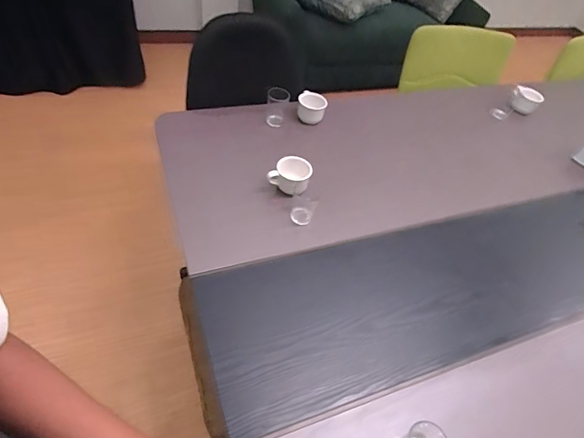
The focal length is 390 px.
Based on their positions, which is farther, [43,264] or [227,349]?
[43,264]

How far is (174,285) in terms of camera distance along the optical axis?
5.363ft

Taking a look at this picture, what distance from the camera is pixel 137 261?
169.9 cm

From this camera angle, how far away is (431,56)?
1703 millimetres

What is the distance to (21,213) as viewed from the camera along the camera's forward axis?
1.707 metres

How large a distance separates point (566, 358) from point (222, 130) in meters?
1.055

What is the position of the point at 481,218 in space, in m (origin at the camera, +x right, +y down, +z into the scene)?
(0.523, -0.001, 1.066)

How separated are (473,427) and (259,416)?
0.410 metres

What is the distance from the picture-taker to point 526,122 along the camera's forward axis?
149.7 cm

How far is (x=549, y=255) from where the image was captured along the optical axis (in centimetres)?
101.2

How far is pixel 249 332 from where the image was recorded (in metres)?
0.781

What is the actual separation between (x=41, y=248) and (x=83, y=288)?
27.5 centimetres

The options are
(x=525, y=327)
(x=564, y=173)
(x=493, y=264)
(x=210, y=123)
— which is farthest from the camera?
(x=564, y=173)

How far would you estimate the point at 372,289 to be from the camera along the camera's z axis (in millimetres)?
872

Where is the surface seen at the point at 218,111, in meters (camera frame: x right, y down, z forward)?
(-0.233, -0.343, 1.227)

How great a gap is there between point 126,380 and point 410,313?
103.8 cm

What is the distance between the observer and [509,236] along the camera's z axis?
1.026 m

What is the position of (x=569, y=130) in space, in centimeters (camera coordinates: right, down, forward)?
(104.9, -33.6, 145.6)

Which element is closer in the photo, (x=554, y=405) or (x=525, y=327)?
(x=554, y=405)

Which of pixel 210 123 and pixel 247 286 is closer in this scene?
pixel 247 286

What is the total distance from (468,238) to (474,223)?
64 millimetres

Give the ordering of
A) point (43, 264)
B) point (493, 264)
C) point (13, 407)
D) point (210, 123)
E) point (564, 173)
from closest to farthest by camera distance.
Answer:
1. point (13, 407)
2. point (493, 264)
3. point (210, 123)
4. point (564, 173)
5. point (43, 264)

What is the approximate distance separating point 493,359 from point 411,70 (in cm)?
134.3
